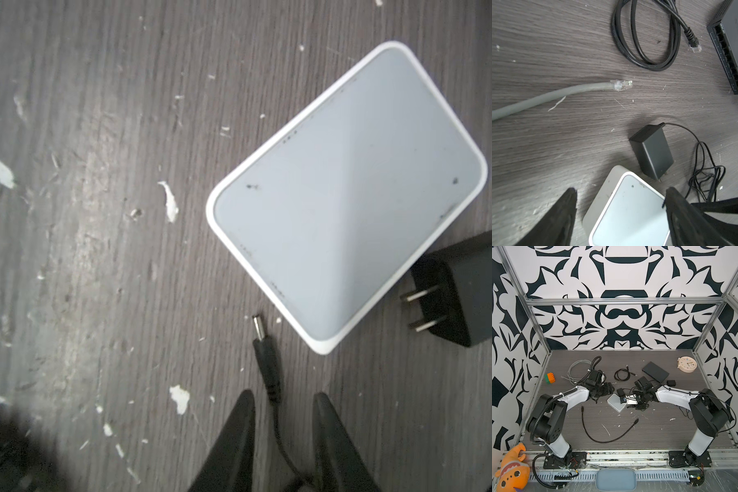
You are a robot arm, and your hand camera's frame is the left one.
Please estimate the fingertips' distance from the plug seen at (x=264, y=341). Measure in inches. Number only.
1.2
